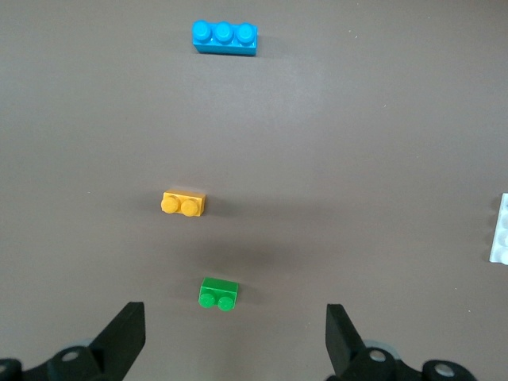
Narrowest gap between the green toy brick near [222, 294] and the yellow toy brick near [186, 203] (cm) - 12 cm
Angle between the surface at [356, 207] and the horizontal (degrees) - 0°
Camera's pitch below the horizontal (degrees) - 80°
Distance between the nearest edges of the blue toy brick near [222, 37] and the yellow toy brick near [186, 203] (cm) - 22 cm
